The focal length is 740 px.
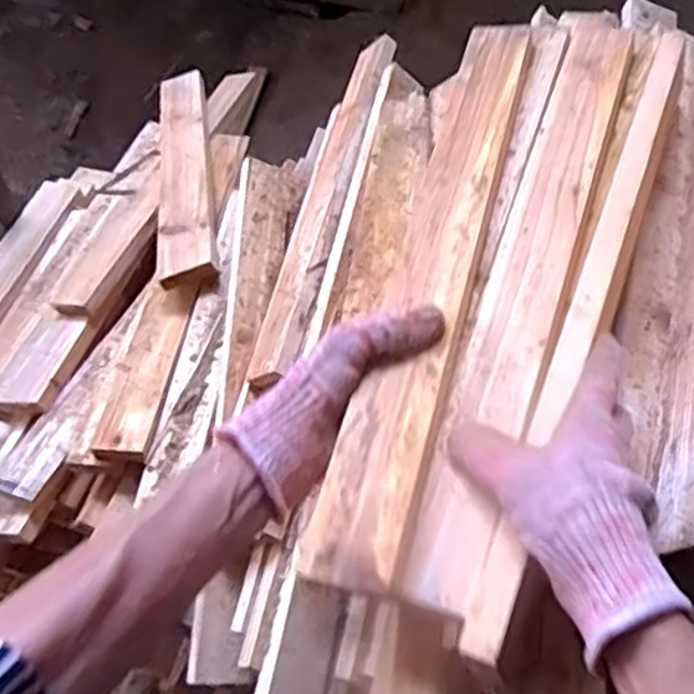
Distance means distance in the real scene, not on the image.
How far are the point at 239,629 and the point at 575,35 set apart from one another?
1.941ft

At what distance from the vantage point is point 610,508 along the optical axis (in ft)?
1.113

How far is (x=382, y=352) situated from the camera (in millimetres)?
449

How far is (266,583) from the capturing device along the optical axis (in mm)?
663

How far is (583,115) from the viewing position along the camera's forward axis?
22.11 inches

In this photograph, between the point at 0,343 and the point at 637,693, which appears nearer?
the point at 637,693

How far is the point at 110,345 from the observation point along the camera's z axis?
0.884 m

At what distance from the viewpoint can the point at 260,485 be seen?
1.431ft

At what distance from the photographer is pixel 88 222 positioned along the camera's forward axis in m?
1.029

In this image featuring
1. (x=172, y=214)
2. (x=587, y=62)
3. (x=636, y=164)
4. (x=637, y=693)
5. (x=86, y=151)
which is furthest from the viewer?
(x=86, y=151)

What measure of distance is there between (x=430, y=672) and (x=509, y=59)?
46.5cm

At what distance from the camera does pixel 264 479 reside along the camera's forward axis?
1.422 feet

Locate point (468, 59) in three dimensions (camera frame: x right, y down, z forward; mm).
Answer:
(104, -244, 612)

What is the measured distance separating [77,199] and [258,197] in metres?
0.328

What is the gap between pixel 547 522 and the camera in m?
0.344

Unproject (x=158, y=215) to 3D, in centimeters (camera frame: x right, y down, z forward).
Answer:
(-22.3, -16.0, 92.3)

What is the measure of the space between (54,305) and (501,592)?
0.696 meters

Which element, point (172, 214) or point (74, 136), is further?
point (74, 136)

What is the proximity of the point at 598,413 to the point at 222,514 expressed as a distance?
0.214m

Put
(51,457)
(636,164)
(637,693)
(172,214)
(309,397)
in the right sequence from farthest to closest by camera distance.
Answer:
(172,214)
(51,457)
(636,164)
(309,397)
(637,693)

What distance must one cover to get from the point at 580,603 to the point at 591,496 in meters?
0.048

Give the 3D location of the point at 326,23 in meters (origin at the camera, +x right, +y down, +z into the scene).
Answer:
(-0.054, -0.976, 2.216)

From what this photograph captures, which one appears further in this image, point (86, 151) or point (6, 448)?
point (86, 151)
